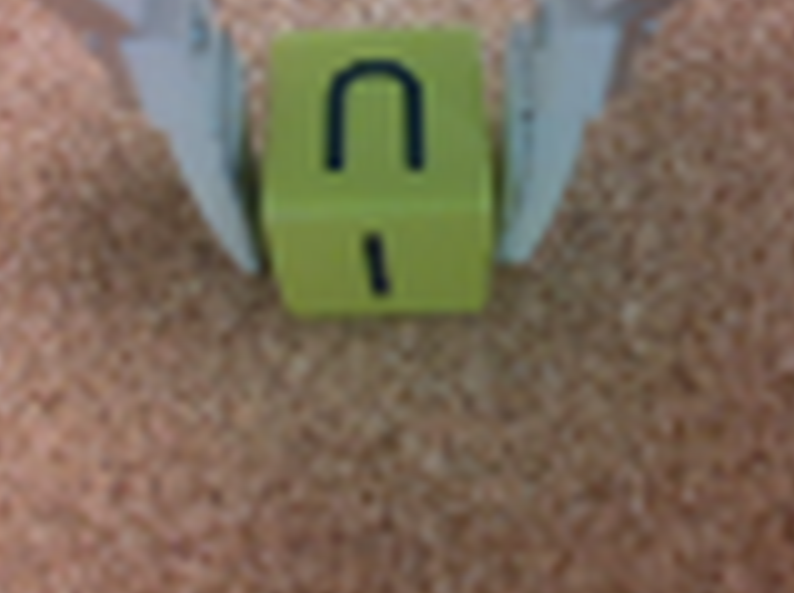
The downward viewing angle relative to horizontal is 64 deg.
